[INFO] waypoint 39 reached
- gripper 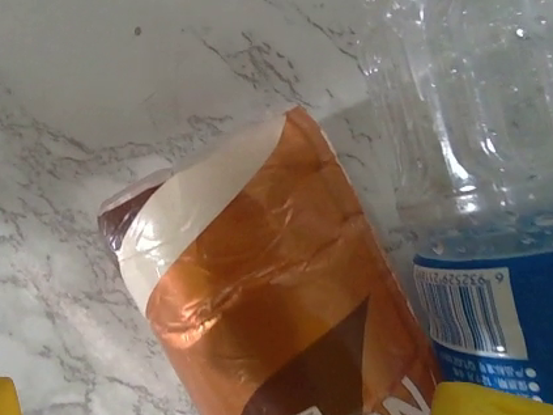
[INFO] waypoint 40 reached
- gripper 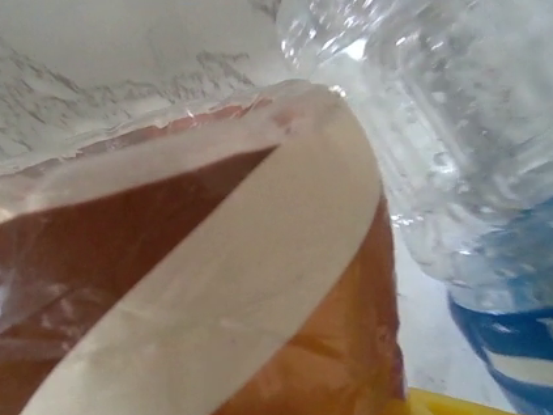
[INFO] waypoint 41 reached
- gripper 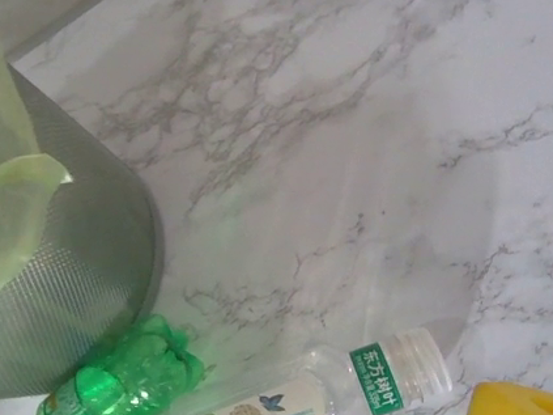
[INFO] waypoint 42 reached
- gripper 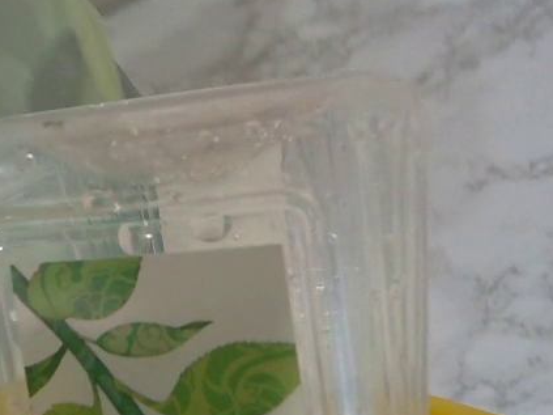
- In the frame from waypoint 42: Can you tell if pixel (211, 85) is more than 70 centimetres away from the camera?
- no
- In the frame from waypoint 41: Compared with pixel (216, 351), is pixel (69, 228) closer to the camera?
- yes
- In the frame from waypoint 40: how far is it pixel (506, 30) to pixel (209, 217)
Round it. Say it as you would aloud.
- twelve centimetres
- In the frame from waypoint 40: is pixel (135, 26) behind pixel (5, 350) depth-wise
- yes
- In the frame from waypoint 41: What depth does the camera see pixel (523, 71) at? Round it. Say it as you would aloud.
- thirty-eight centimetres
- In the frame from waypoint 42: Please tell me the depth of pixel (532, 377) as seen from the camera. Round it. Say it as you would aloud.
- thirty-five centimetres
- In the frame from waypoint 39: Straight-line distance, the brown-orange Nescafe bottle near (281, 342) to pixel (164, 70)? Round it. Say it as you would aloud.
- ten centimetres
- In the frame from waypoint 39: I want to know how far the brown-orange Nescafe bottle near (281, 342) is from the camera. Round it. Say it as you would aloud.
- ten centimetres
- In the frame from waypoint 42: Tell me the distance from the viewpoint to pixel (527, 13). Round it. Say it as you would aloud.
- forty-five centimetres
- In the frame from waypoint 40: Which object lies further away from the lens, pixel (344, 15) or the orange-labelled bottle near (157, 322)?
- pixel (344, 15)
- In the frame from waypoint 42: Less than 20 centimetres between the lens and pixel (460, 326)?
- no
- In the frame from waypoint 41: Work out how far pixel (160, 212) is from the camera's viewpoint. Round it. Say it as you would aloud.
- forty-two centimetres
